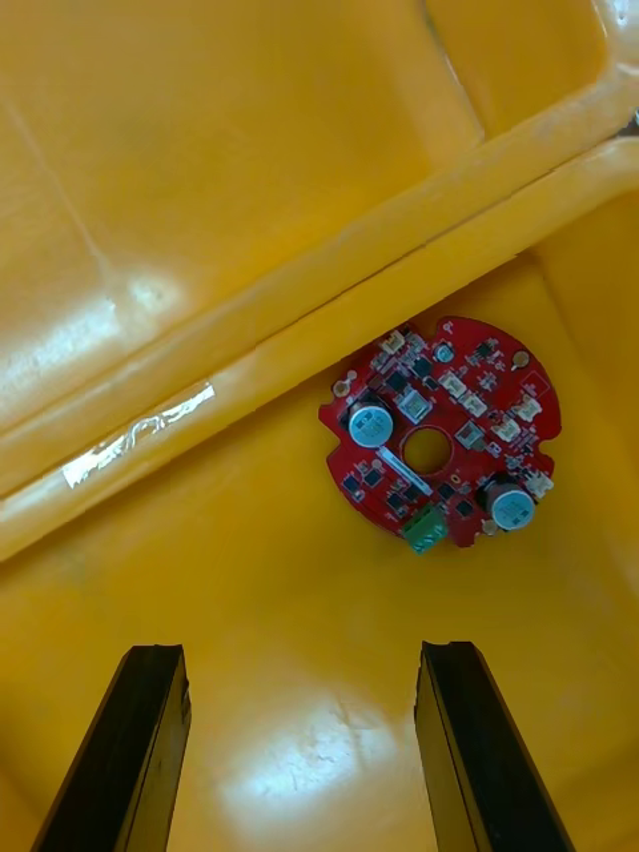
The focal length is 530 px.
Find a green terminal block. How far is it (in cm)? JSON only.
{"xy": [426, 527], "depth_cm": 20.1}
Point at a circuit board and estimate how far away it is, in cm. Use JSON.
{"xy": [493, 406], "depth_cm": 20.1}
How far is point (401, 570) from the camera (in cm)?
22.1
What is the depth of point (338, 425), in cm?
20.1
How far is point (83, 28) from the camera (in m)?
0.19
